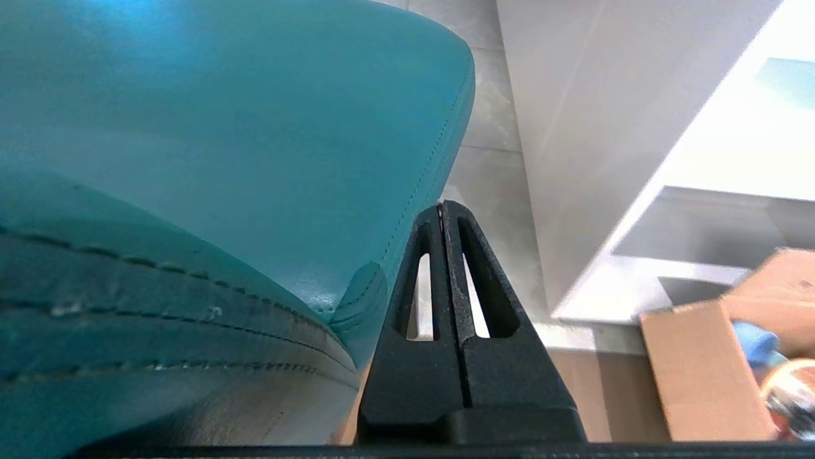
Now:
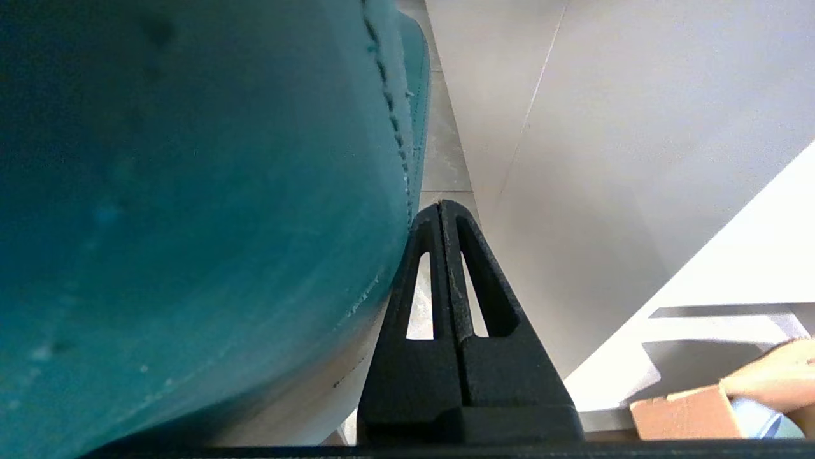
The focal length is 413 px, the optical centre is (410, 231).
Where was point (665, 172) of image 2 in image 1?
[677, 77]
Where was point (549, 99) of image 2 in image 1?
[593, 46]
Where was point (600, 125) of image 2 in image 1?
[633, 56]
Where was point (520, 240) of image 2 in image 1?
[557, 177]
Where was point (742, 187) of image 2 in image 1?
[727, 69]
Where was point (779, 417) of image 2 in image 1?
[772, 335]
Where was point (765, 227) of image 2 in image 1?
[739, 93]
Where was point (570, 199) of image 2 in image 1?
[603, 125]
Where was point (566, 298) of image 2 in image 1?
[592, 208]
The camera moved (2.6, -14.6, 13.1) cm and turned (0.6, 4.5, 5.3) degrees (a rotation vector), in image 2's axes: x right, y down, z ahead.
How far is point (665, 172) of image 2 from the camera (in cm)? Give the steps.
Match in image 1: (677, 77)
Lens distortion: small
Corrected for the turn = (677, 77) rotated by (-0.6, -4.5, -5.3) degrees = (618, 67)
Disparity in y = 67 - 172 = -105 px
Pixels from centre = 67 - 231 = -164 px
Depth = (focal length * move down - pixels from centre * move ahead) / disparity = (413 * (-14.6) - (-164) * 13.1) / (-105) = (-6029.8 - (-2148.4)) / (-105) = -3881.4 / (-105) = 37.0 cm
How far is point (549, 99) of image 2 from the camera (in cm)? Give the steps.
Match in image 1: (593, 46)
Lens distortion: small
Corrected for the turn = (593, 46) rotated by (-0.6, -4.5, -5.3) degrees = (538, 42)
Disparity in y = 42 - 99 = -57 px
Pixels from centre = 42 - 231 = -189 px
Depth = (focal length * move down - pixels from centre * move ahead) / disparity = (413 * (-14.6) - (-189) * 13.1) / (-57) = (-6029.8 - (-2475.9)) / (-57) = -3553.9 / (-57) = 62.3 cm
